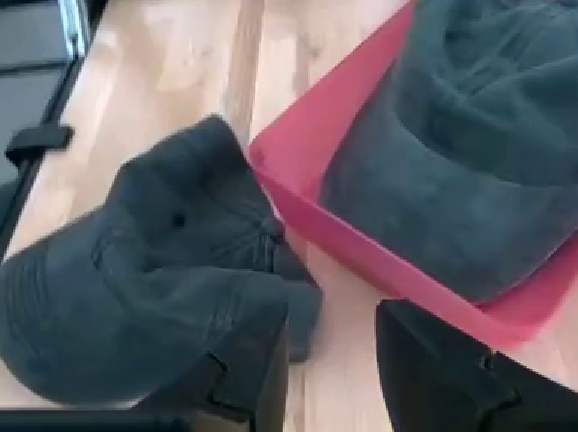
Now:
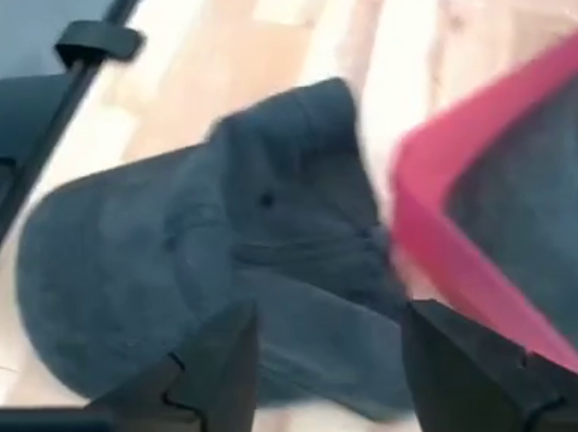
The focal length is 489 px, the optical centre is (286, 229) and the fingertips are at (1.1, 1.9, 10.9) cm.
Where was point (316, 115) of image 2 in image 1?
[198, 145]
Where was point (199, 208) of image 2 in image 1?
[111, 230]
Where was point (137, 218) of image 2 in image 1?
[72, 253]
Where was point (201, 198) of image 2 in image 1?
[112, 223]
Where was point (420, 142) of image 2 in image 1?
[270, 140]
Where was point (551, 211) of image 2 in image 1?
[382, 165]
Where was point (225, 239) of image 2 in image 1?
[136, 248]
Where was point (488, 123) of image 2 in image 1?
[334, 117]
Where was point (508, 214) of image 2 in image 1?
[357, 179]
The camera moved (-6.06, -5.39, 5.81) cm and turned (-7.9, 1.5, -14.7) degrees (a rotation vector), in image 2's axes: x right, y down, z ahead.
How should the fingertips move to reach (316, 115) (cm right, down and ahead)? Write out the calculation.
In image 1: (198, 145)
Lens distortion: small
Without the rotation = (198, 145) rotated by (7.9, -1.5, 14.7) degrees = (215, 51)
Parallax in x = 215 - 316 = -101 px
Pixels from centre = 215 - 286 = -71 px
Depth = (focal length * move right - pixels from centre * move ahead) / parallax = (489 * (-6.06) - (-71) * 5.81) / (-101) = (-2963.34 - (-412.51)) / (-101) = -2550.83 / (-101) = 25.3 cm
Right of the camera = (x - centre x) * depth / focal length = (316 - 286) * 25.3 / 489 = 1.6 cm
Down from the camera = (y - centre y) * depth / focal length = (115 - 229) * 25.3 / 489 = -5.9 cm
Offset = (right, down, depth) - fingertips = (1.6, -5.9, 25.3) - (1.1, 1.9, 10.9) = (0.5, -7.8, 14.4) cm
If I closed now, would that point be between the fingertips? no
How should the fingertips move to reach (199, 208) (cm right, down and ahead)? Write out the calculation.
In image 1: (111, 230)
Lens distortion: small
Without the rotation = (111, 230) rotated by (7.9, -1.5, 14.7) degrees = (108, 115)
Parallax in y = 115 - 208 = -93 px
Pixels from centre = 115 - 229 = -114 px
Depth = (focal length * move down - pixels from centre * move ahead) / parallax = (489 * (-5.39) - (-114) * 5.81) / (-93) = (-2635.71 - (-662.34)) / (-93) = -1973.37 / (-93) = 21.2 cm
Right of the camera = (x - centre x) * depth / focal length = (199 - 286) * 21.2 / 489 = -3.8 cm
Down from the camera = (y - centre y) * depth / focal length = (208 - 229) * 21.2 / 489 = -0.9 cm
Offset = (right, down, depth) - fingertips = (-3.8, -0.9, 21.2) - (1.1, 1.9, 10.9) = (-4.9, -2.8, 10.3) cm
If I closed now, would that point be between the fingertips? no
